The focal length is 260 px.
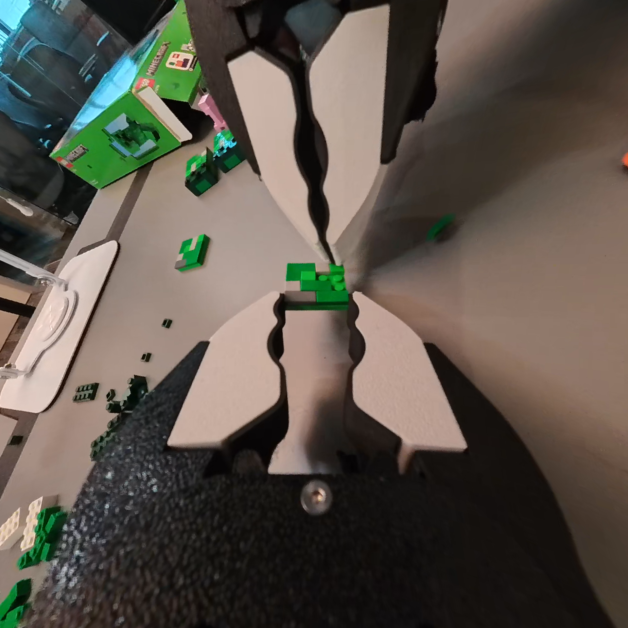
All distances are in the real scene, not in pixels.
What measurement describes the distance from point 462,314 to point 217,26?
0.499 feet

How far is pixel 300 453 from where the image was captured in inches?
5.45

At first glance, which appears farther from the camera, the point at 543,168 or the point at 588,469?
the point at 543,168

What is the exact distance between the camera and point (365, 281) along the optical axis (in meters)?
0.158

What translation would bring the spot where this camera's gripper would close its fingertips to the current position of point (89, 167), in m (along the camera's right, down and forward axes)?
(-0.387, -0.243, 0.310)

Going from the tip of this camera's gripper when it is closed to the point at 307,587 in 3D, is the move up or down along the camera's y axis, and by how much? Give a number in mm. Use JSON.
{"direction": "down", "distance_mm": 50}

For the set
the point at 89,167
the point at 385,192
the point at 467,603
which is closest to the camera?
the point at 467,603

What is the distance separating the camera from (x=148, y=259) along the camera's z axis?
11.98 inches

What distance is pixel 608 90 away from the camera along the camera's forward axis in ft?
0.430

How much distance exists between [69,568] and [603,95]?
254 millimetres

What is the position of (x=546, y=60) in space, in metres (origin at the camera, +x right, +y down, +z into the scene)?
(0.135, -0.147, 0.153)

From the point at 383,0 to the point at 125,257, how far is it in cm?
37.2

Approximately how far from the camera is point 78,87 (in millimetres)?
2476

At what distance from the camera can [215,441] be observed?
0.205 feet

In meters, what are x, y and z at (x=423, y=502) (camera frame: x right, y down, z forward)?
(0.020, 0.035, 0.049)

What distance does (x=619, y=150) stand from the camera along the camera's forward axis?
119 millimetres

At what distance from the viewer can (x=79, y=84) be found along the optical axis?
2477 millimetres

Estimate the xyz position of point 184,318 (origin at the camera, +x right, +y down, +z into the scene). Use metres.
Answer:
(-0.113, 0.004, 0.230)

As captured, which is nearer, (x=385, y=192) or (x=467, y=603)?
(x=467, y=603)

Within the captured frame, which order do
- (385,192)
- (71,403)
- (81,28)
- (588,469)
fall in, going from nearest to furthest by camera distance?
(588,469) < (385,192) < (71,403) < (81,28)

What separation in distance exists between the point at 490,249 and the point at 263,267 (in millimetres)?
148

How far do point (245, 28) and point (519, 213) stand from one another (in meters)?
0.141

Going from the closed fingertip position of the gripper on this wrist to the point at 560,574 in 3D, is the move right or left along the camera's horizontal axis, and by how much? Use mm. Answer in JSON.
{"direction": "right", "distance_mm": 40}

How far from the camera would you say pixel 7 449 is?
29.6 centimetres

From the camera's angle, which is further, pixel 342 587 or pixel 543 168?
pixel 543 168

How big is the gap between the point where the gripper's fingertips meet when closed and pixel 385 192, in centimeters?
9.1

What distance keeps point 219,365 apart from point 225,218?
0.213m
